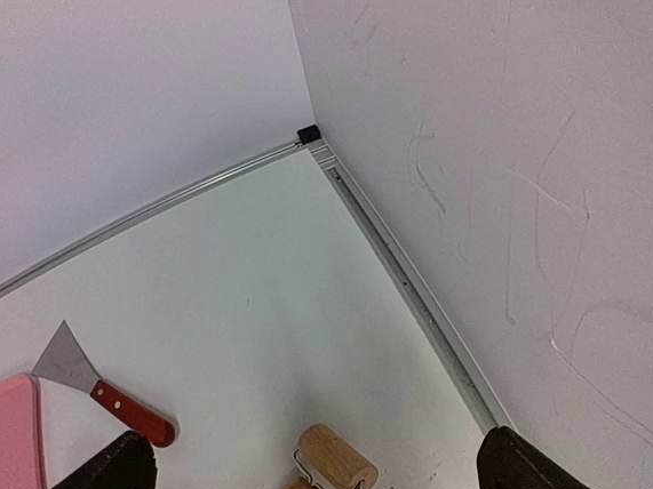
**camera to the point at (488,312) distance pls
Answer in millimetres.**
264

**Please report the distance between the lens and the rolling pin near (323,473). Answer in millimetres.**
239

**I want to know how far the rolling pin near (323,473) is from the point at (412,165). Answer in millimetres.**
237

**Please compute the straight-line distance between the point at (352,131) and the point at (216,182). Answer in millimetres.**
207

